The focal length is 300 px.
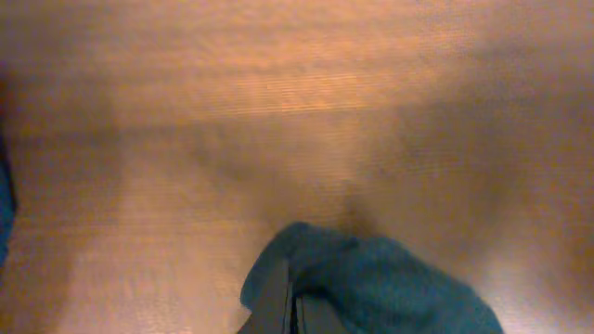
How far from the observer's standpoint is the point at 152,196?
9.14 inches

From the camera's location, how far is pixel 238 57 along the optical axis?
253 millimetres

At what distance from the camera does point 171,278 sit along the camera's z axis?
22.0 cm

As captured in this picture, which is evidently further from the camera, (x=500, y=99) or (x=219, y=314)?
(x=500, y=99)

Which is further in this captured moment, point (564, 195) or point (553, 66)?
point (553, 66)

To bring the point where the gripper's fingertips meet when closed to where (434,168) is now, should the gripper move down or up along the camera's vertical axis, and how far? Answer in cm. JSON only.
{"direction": "up", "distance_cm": 3.3}

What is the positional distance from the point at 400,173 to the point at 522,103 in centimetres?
11.6

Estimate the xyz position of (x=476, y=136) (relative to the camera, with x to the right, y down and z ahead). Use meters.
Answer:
(0.140, -0.024, 0.235)

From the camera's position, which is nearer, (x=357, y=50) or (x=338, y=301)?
(x=338, y=301)

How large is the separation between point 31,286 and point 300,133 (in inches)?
9.10

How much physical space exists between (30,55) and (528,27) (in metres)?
0.427

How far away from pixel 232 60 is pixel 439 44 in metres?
0.174

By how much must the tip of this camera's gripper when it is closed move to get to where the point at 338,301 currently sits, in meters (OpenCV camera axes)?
(0.030, 0.061, 0.119)

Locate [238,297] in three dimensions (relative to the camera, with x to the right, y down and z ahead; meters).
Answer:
(-0.043, 0.093, 0.216)

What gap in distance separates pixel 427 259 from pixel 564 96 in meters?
0.174

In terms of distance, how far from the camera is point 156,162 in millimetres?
237

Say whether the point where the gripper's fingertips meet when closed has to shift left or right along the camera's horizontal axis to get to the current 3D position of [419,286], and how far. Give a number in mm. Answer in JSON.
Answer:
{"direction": "right", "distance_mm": 88}

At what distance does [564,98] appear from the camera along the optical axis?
0.784 ft

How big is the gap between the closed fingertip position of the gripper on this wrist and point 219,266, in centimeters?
14.3

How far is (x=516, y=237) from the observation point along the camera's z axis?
0.219 metres

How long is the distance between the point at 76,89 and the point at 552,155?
38.8 centimetres

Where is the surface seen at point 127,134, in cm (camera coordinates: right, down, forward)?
(-13.8, -2.7, 24.3)

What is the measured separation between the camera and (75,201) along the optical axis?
0.764ft

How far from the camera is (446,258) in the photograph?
8.56 inches

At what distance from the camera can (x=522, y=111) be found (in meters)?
0.237
